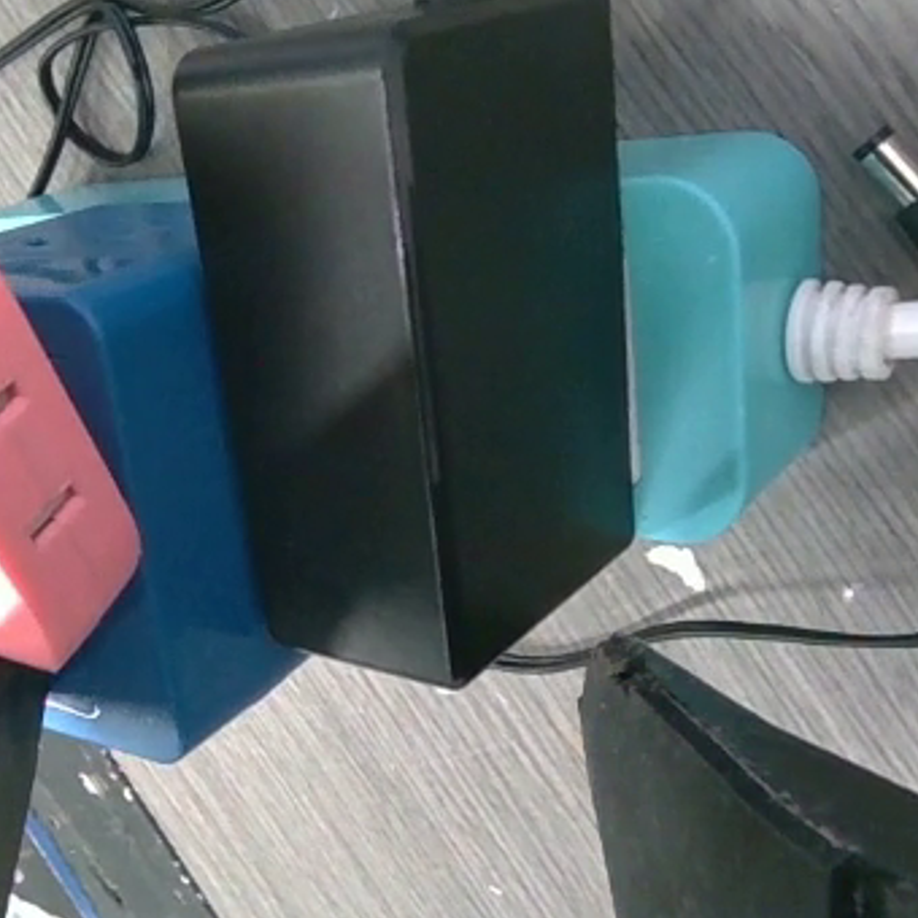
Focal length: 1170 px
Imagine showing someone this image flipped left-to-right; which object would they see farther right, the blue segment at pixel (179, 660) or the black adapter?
the blue segment
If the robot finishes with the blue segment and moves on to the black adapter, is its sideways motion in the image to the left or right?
right
